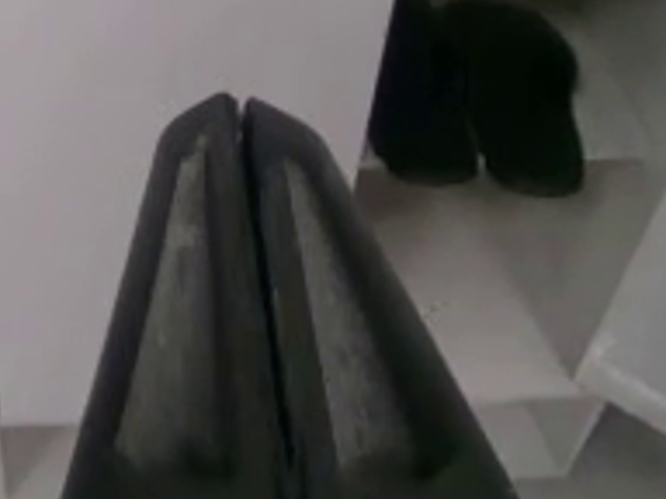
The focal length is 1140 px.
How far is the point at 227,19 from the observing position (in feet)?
1.949

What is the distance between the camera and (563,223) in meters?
0.920

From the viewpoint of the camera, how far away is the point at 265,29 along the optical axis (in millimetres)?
603

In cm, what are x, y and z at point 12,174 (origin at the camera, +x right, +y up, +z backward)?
(-19.0, 4.4, -64.7)

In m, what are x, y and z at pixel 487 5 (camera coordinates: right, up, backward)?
(0.106, 0.174, -0.818)

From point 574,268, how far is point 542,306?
2.20 inches

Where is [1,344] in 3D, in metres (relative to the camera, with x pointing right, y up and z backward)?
(-0.230, -0.067, -0.762)

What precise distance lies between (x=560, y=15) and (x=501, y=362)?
269mm

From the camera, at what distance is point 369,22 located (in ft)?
1.999

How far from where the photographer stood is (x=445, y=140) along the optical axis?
757mm

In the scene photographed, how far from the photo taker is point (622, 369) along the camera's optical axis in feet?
2.832

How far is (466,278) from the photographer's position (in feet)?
3.112

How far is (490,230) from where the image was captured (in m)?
0.981

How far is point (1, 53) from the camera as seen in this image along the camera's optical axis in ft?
1.898
